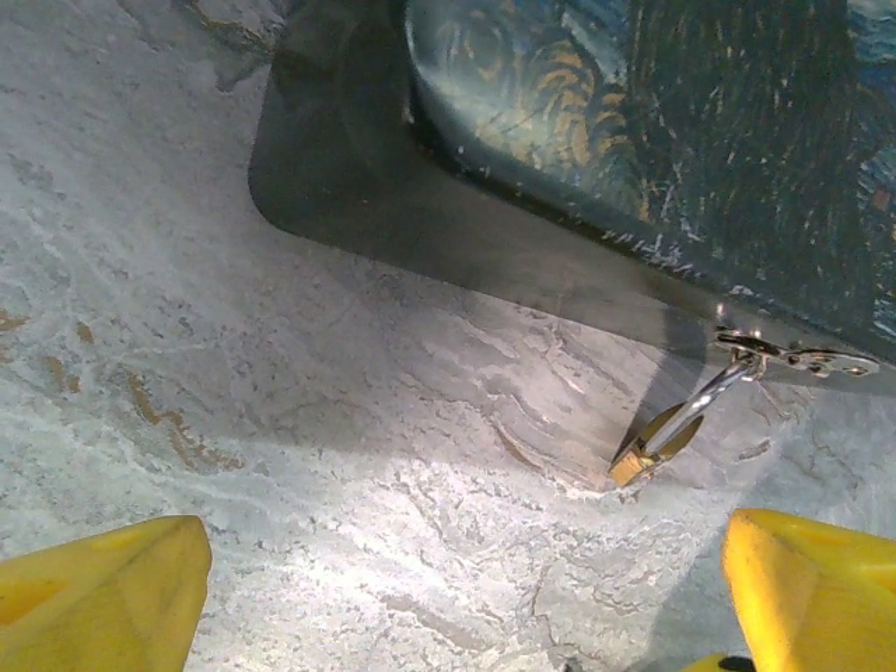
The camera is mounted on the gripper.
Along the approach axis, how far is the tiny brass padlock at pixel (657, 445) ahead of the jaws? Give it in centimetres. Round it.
Looks like 7 cm.
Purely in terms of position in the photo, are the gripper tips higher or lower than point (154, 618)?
The gripper tips are higher in the photo.
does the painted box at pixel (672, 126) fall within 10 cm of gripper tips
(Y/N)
Y.
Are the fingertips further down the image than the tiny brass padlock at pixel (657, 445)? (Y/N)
Y.
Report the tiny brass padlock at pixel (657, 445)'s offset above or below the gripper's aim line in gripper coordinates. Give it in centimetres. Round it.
You'd move 3 cm down.
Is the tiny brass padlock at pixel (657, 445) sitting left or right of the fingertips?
Easy: right.
